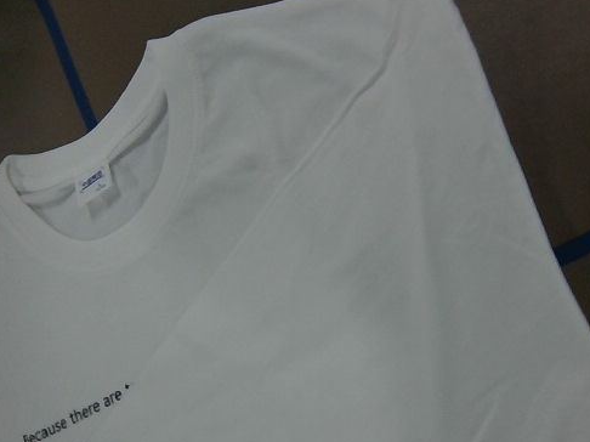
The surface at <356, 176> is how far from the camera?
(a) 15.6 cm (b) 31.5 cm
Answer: b
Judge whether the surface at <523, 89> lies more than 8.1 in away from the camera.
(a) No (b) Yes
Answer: b
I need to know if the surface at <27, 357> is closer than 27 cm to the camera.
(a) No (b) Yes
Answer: a
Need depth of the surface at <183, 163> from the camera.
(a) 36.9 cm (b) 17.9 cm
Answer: a
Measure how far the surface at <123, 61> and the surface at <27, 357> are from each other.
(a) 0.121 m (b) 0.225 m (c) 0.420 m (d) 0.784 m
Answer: b
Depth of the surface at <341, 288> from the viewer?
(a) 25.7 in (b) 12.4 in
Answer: b
